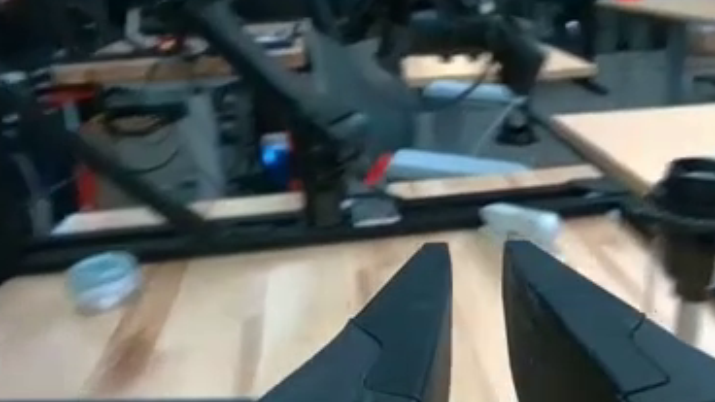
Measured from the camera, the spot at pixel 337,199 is 75 cm away.
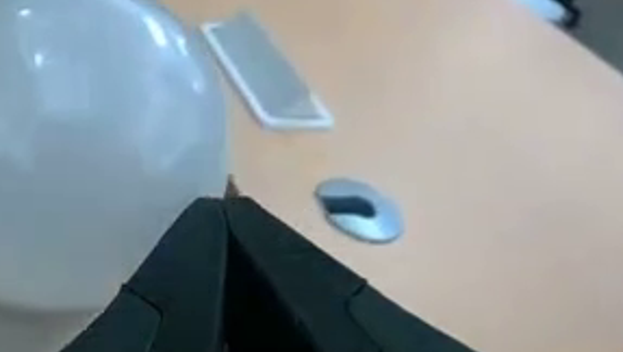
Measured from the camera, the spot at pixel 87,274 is 11 cm away.
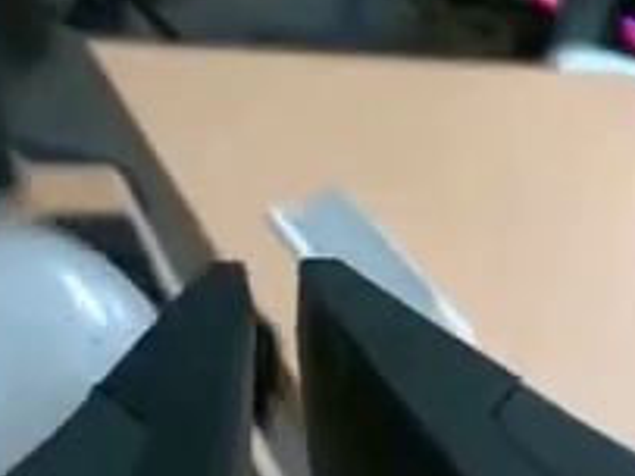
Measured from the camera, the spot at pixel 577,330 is 74 cm away.
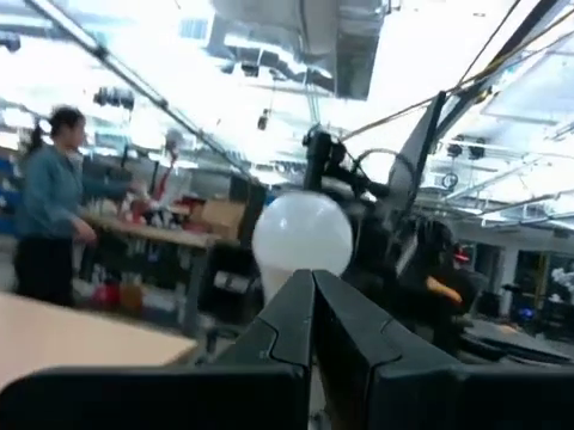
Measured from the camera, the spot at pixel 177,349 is 94 cm away.
